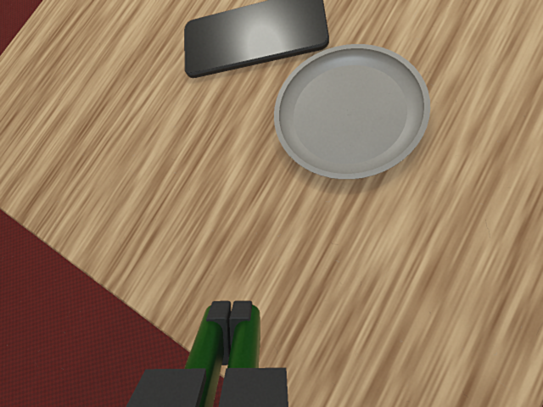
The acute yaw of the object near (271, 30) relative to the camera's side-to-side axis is 5°.
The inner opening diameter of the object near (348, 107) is 12.7 cm.
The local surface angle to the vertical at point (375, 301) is 90°.
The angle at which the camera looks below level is 69°.
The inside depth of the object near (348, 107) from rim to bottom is 0.8 cm.
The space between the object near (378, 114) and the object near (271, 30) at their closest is 1.0 cm.
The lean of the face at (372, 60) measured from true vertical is 68°.
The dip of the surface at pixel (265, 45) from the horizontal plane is 0°.
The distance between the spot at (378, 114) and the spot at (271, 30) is 14.5 cm.
